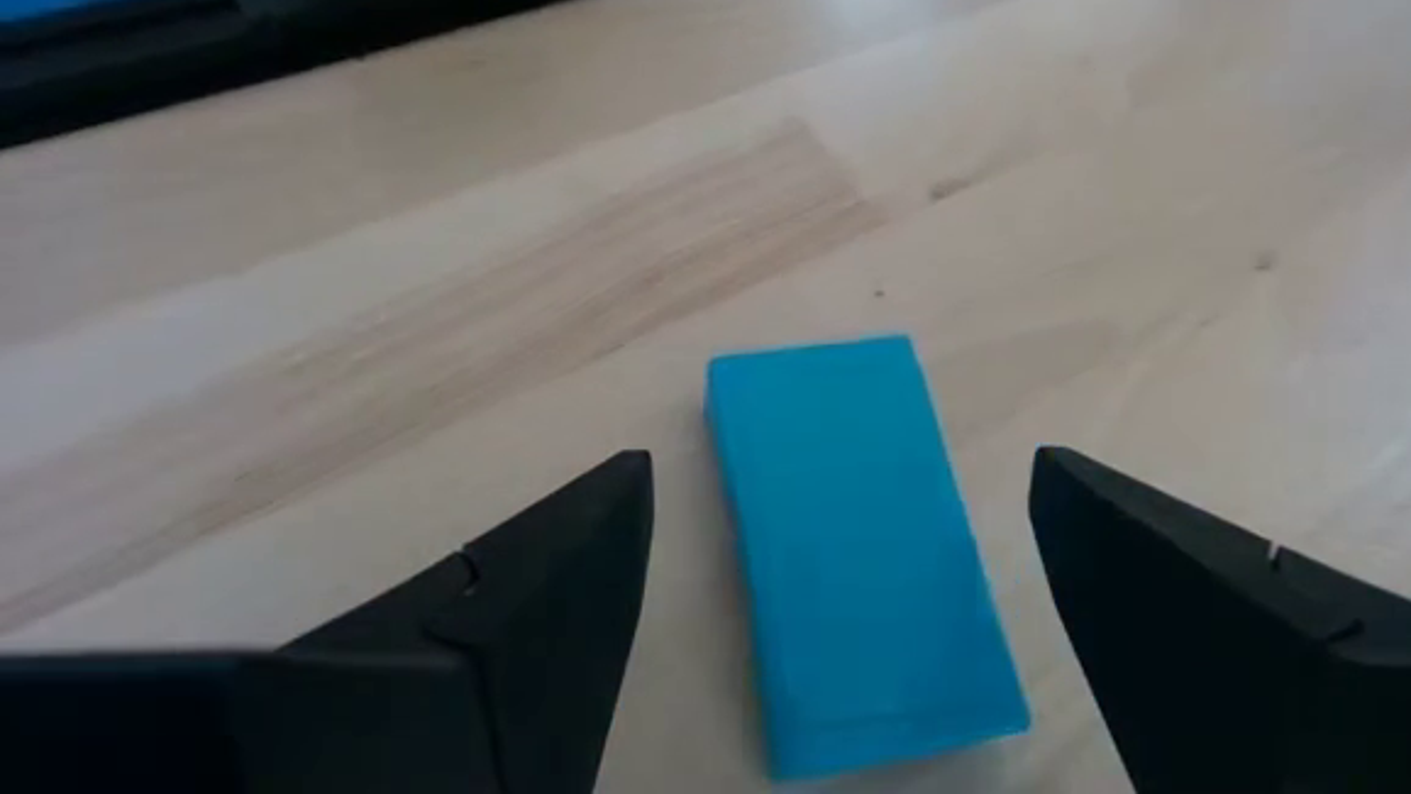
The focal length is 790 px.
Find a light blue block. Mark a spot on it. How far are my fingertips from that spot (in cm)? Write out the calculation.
Where the fingertips would meet: at (855, 484), depth ≈ 10.9 cm
Light blue block: at (882, 651), depth ≈ 10.9 cm
Ahead = object depth - fingertip depth = 10.9 - 10.9 = 0.0 cm
Right of the fingertips ≈ 0.4 cm
Down from the fingertips ≈ 2.3 cm
Total distance = sqrt(ahead^2 + right^2 + down^2) = sqrt(0.0^2 + 0.4^2 + 2.3^2) = 2.3 cm
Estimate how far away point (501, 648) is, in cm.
6.2
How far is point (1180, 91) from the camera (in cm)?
21.0
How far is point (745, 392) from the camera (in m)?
0.126
